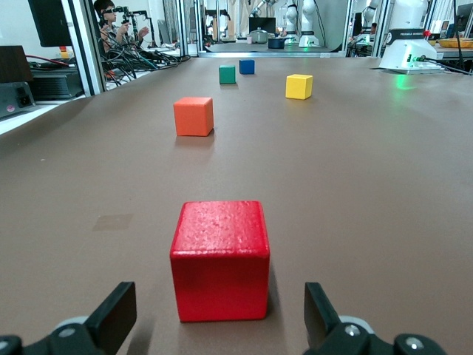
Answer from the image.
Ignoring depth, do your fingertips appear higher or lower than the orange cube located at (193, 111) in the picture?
lower

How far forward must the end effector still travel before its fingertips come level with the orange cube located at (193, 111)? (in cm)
27.1

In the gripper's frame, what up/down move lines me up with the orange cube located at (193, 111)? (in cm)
up by 14.1

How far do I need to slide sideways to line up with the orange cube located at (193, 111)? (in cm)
left by 5.7

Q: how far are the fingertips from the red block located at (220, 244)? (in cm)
3.6

